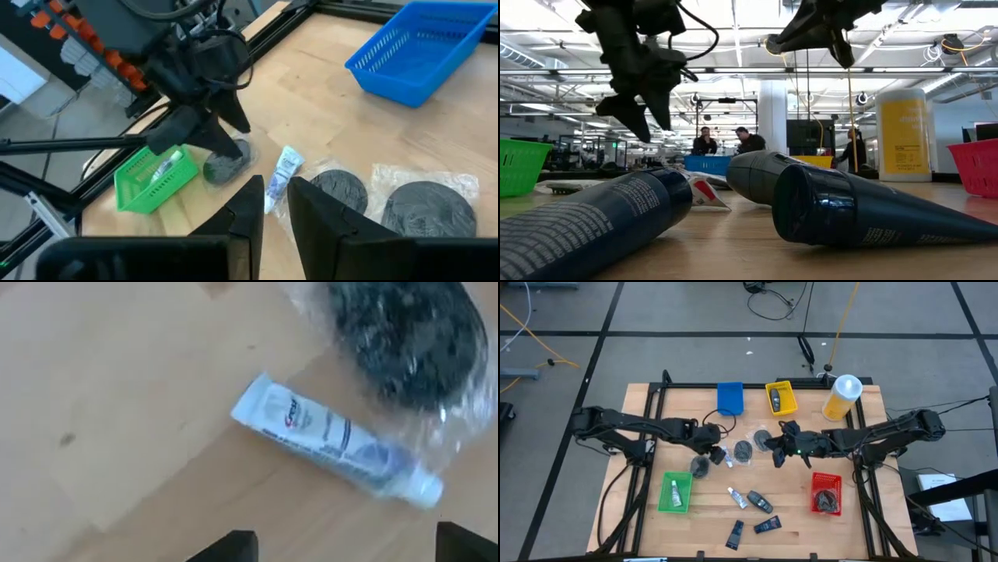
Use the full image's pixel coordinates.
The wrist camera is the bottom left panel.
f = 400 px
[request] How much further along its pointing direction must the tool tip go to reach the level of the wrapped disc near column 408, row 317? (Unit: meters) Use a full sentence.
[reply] The along-axis distance from the fingertips to the wrapped disc near column 408, row 317 works out to 0.108 metres.
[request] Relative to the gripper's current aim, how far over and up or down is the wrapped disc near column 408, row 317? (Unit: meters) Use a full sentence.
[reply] The planar move that aligns the end effector with the wrapped disc near column 408, row 317 is 0.038 metres to the right and 0.059 metres up.
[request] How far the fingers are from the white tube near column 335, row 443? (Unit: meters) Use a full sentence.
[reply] The white tube near column 335, row 443 sits 0.061 metres from the gripper's fingertips.
